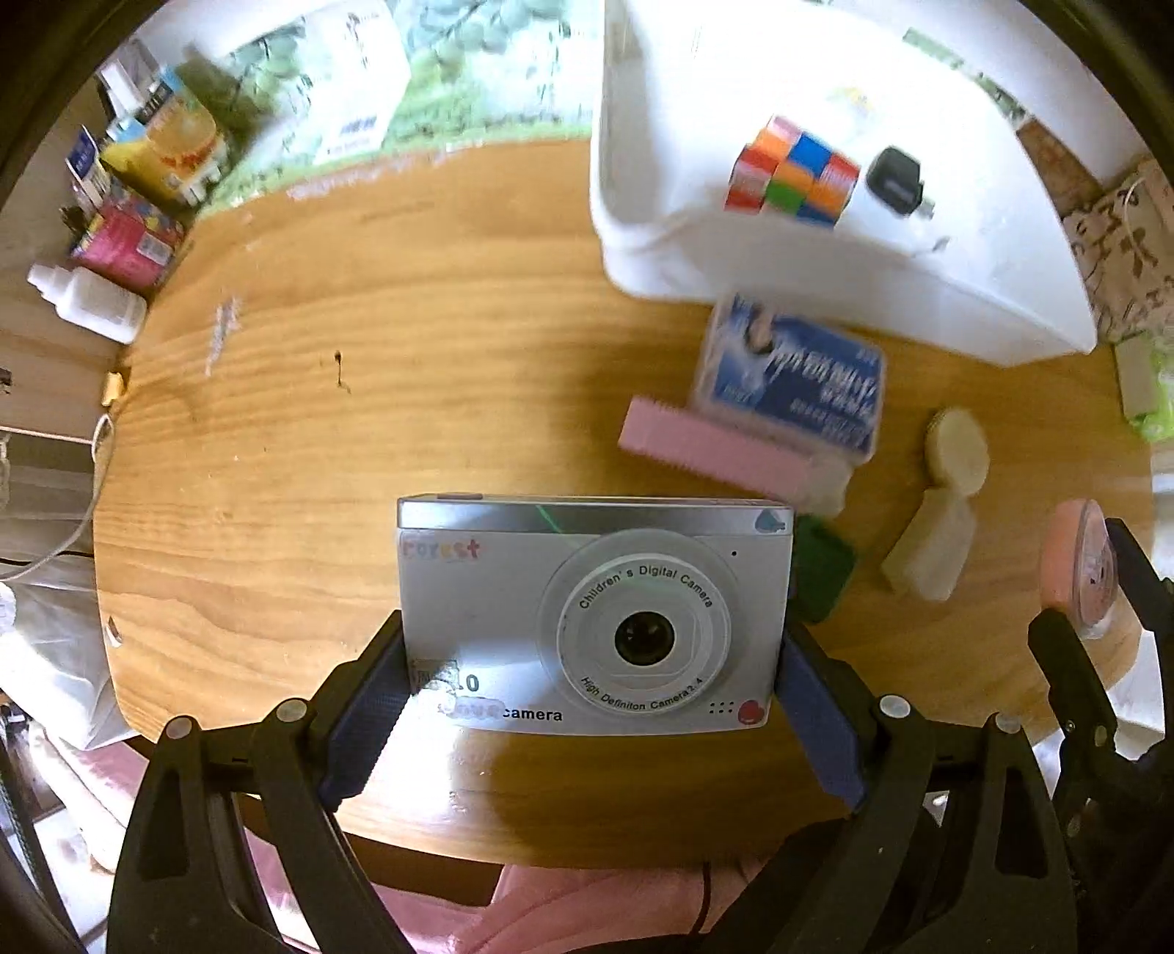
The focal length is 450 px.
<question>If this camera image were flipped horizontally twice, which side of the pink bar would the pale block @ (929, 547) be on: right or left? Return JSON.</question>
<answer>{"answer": "right"}</answer>
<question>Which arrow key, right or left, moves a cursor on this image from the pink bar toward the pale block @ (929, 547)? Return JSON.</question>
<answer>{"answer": "right"}</answer>
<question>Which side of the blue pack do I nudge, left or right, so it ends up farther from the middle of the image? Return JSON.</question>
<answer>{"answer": "left"}</answer>
